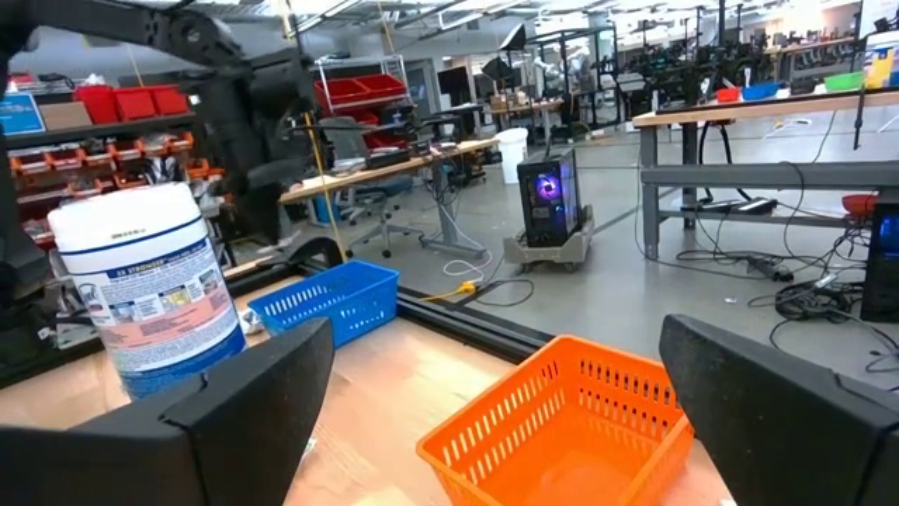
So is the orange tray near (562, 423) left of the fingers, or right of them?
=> right
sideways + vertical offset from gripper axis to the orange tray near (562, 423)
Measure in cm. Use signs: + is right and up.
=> 7.2, -18.4
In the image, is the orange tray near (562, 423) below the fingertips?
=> yes
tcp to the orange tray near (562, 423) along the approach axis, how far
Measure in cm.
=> 18.1
